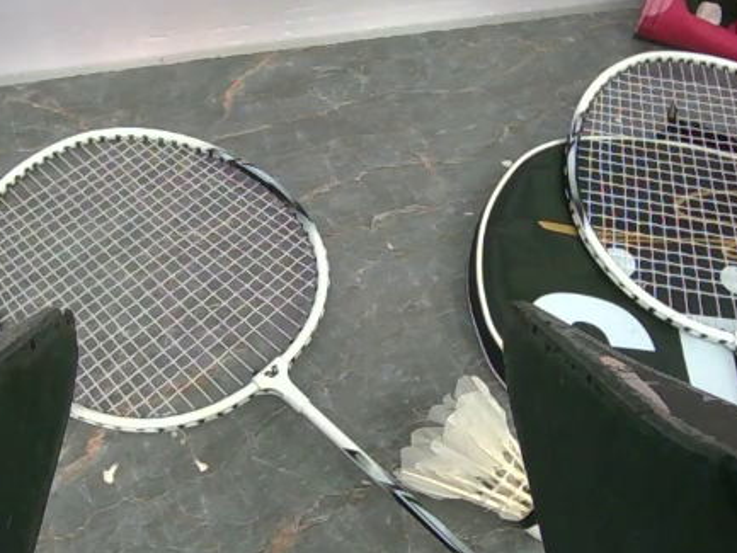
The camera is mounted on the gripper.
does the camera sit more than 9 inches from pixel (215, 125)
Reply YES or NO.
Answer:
YES.
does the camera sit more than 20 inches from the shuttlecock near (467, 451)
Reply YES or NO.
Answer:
NO.
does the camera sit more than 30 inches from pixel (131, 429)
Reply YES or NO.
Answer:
NO.
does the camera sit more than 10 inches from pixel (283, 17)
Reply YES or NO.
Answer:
YES.
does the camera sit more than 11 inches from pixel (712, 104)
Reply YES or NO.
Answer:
YES.
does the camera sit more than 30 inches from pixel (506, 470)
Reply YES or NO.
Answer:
NO.
